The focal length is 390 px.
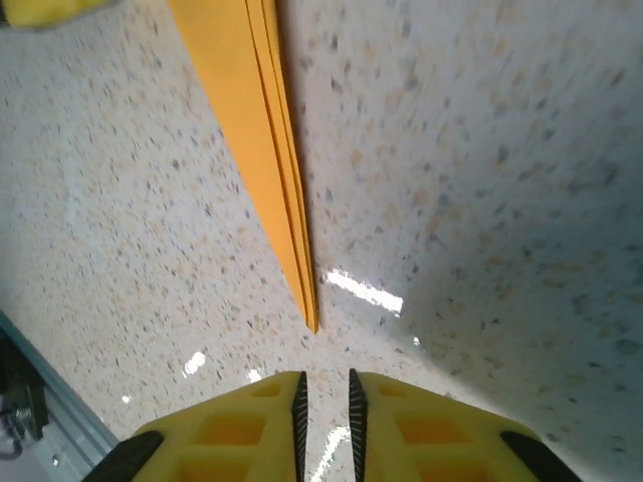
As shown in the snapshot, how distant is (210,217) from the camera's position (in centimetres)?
14.5

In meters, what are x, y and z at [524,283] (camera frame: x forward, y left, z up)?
(0.084, -0.044, -0.008)

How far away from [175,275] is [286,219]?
0.246ft

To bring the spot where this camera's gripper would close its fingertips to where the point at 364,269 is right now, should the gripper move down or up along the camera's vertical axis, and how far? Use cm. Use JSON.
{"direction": "up", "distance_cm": 2.8}

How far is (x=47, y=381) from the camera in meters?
0.32

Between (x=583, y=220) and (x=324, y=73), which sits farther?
(x=324, y=73)

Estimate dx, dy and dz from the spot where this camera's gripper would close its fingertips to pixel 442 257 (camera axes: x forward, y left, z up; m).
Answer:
(0.002, -0.027, 0.032)

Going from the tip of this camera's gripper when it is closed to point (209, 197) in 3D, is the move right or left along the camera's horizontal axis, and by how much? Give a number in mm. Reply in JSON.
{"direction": "left", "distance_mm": 43}

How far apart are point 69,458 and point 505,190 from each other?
0.39 metres

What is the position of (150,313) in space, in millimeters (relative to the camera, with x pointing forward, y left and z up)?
(189, 83, -33)

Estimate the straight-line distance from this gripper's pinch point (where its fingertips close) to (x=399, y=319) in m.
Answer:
0.03

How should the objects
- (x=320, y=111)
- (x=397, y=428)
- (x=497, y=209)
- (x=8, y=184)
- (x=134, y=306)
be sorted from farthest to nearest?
1. (x=8, y=184)
2. (x=134, y=306)
3. (x=320, y=111)
4. (x=497, y=209)
5. (x=397, y=428)

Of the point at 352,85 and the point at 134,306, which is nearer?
the point at 352,85

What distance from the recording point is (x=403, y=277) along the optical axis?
102mm

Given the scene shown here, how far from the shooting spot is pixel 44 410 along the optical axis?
335mm

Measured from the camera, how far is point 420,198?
3.72 inches

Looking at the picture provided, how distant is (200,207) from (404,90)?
8.8 cm

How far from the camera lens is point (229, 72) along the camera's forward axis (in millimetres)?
120

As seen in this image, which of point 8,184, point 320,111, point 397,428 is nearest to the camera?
point 397,428

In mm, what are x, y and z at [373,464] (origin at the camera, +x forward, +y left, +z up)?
(61, -8, -34)

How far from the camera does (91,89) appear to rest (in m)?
0.18

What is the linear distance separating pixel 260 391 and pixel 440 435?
3.5 cm

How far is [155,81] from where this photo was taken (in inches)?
5.81

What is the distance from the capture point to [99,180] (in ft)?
0.62

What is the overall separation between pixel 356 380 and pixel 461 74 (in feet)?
0.23

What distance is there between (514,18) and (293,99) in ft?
0.19

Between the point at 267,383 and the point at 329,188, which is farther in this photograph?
the point at 329,188
